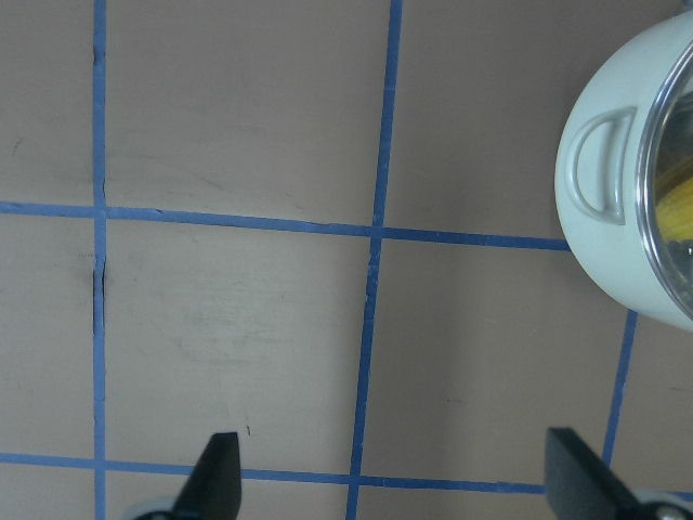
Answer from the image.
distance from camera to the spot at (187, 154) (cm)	42
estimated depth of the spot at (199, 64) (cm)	41
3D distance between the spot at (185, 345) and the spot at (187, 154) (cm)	17
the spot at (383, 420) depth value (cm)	47
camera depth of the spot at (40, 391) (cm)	46
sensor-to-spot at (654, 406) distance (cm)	47
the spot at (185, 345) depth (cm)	45
